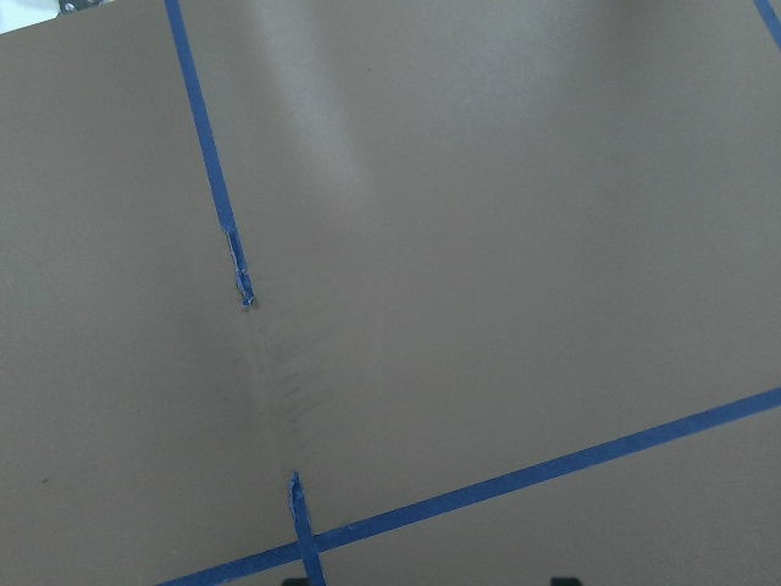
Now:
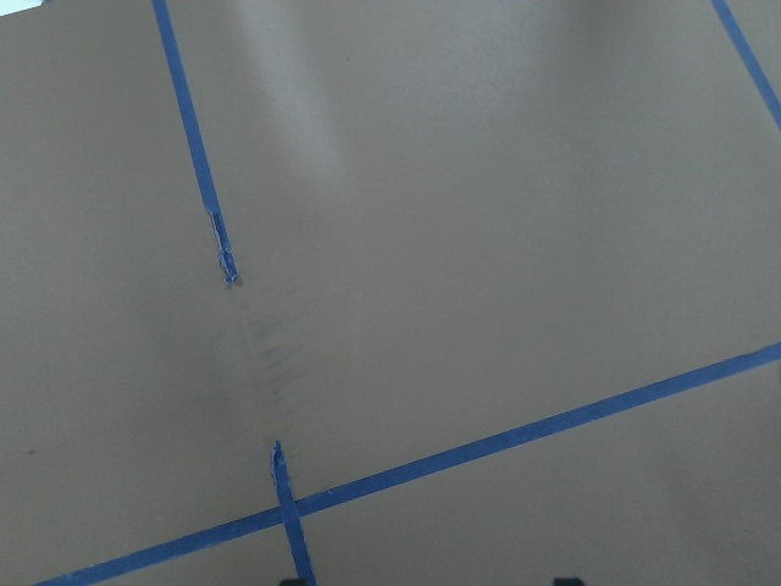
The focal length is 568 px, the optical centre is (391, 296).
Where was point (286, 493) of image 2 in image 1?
[304, 528]
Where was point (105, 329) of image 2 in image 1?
[119, 353]
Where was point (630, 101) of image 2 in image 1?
[667, 112]
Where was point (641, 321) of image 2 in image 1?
[680, 347]
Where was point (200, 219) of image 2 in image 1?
[216, 239]
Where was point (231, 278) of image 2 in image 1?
[248, 301]
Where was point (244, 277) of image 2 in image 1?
[261, 300]
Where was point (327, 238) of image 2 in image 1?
[347, 259]
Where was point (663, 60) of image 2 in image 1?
[702, 67]
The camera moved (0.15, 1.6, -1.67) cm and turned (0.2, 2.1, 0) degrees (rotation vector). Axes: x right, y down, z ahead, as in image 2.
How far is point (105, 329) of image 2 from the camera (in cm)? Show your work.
Match in image 1: (119, 353)
Lens distortion: small
With the camera's turn undone = (119, 353) rotated by (-0.2, -2.1, 0) degrees = (93, 356)
Disparity in y = 356 − 329 = 27 px
Pixels from centre = 356 − 296 = 60 px
Depth = (focal length × move down − pixels from centre × move ahead) ÷ disparity = (568 × 1.6 − 60 × (-1.67)) ÷ 27 = (908.8 − (-100.2)) ÷ 27 = 1009 ÷ 27 = 37.4 cm
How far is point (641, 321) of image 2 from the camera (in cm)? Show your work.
Match in image 1: (680, 347)
Lens distortion: small
With the camera's turn undone = (680, 347) rotated by (-0.2, -2.1, 0) degrees = (654, 348)
Disparity in y = 348 − 321 = 27 px
Pixels from centre = 348 − 296 = 52 px
Depth = (focal length × move down − pixels from centre × move ahead) ÷ disparity = (568 × 1.6 − 52 × (-1.67)) ÷ 27 = (908.8 − (-86.84)) ÷ 27 = 995.64 ÷ 27 = 36.9 cm
